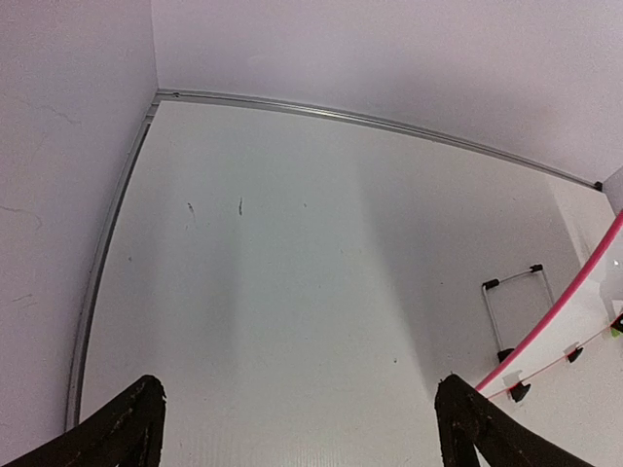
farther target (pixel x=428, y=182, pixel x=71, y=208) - Pixel x=428, y=182
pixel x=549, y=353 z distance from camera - 29 cm
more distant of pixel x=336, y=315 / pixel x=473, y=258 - Pixel x=473, y=258
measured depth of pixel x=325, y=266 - 39 cm
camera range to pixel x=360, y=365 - 34 cm
